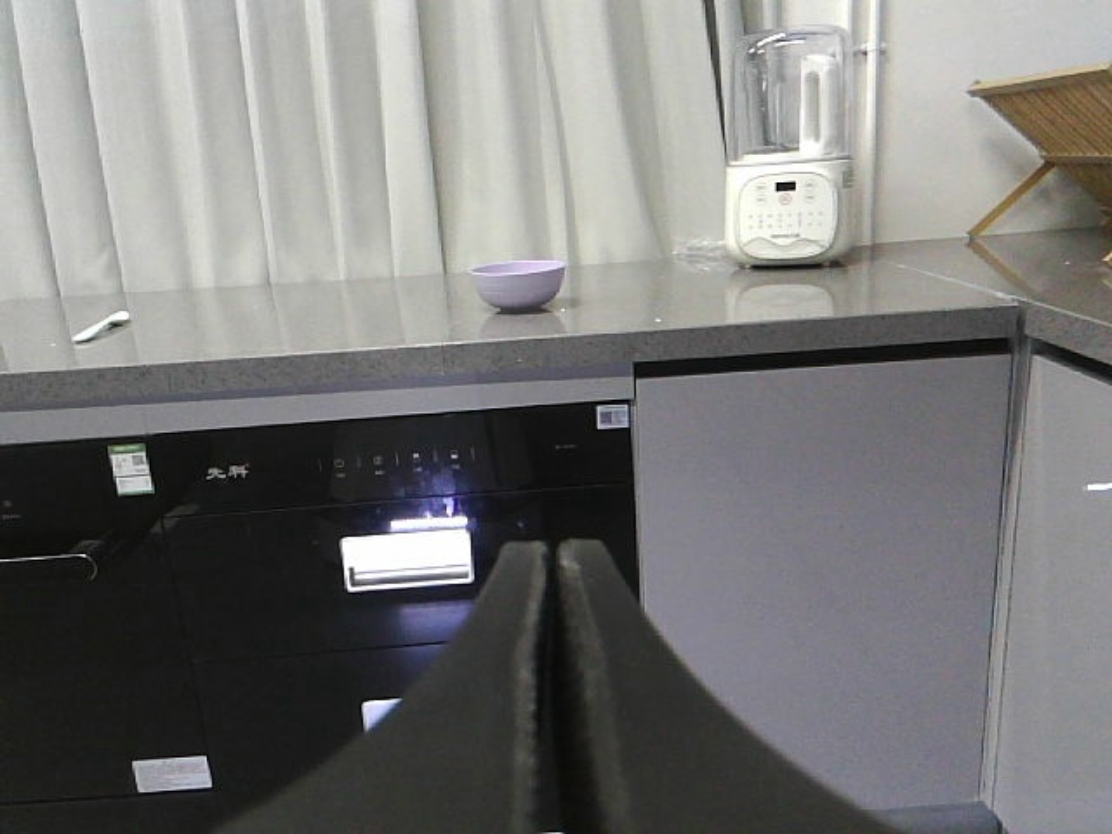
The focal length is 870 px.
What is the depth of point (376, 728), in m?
0.073
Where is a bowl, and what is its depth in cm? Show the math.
Location: (511, 285)
Opposite edges: (476, 285), (560, 285)
Apparent size = 560 - 476 = 84 px
True size: about 11.1 cm
Distance from the camera = focal length * true size / apparent size = 870 * 11.1 / 84 = 115.0 cm
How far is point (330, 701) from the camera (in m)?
1.160
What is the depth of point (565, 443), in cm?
106.9
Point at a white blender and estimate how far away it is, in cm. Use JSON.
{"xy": [789, 174], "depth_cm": 133.9}
